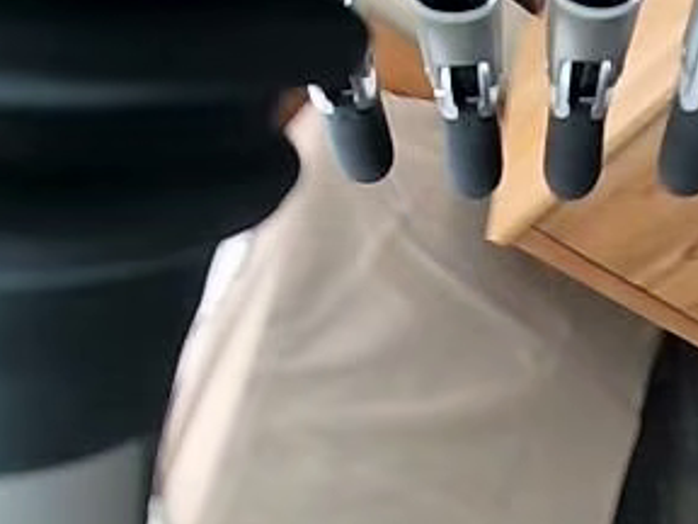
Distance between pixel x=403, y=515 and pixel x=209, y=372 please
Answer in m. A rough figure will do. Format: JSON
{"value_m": 0.20}
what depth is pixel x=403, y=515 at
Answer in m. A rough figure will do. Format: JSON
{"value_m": 0.62}
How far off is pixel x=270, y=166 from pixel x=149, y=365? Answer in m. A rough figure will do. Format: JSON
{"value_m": 0.02}
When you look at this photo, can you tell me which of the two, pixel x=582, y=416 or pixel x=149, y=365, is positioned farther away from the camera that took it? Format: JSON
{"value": "pixel x=582, y=416"}
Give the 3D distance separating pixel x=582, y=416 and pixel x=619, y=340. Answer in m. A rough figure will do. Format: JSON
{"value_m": 0.12}
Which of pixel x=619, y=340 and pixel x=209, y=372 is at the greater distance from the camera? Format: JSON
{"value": "pixel x=619, y=340"}
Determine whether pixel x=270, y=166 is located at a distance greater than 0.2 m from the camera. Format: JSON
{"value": false}
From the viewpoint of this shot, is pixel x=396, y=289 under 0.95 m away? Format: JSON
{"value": true}
